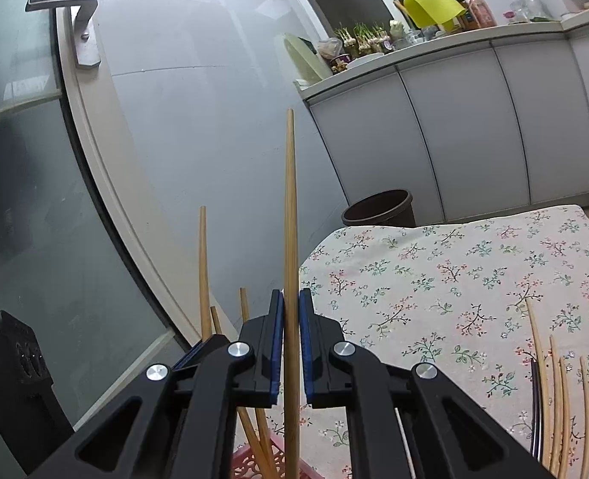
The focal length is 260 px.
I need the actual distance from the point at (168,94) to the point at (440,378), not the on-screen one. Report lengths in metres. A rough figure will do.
That's roughly 0.64 metres.
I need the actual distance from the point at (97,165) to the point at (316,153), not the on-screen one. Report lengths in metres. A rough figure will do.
That's roughly 0.85 metres.
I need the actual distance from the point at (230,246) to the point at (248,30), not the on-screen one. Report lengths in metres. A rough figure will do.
That's roughly 0.81 metres.
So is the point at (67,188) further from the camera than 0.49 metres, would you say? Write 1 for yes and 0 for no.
0
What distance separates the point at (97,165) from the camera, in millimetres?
That's 245 millimetres.
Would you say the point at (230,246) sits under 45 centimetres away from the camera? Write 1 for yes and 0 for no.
0
